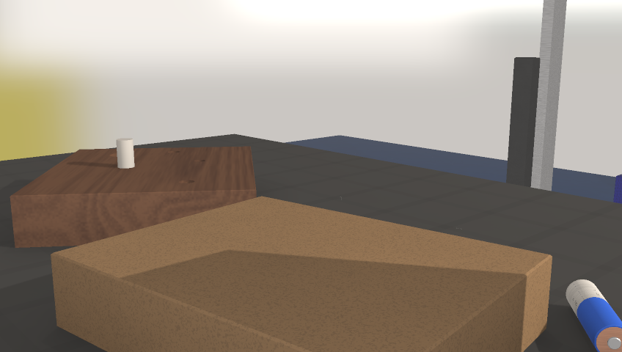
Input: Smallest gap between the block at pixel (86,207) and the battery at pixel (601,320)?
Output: 186 millimetres
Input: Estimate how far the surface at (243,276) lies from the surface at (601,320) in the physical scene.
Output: 143 millimetres
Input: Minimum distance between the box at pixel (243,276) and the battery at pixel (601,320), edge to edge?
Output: 13 millimetres
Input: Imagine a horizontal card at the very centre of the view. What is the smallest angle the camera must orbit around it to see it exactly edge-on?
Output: 12 deg
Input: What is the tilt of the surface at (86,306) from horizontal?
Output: 90 deg
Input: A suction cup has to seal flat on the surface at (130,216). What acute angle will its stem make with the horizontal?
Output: 0 deg
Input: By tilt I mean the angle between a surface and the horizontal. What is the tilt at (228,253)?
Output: 0 deg
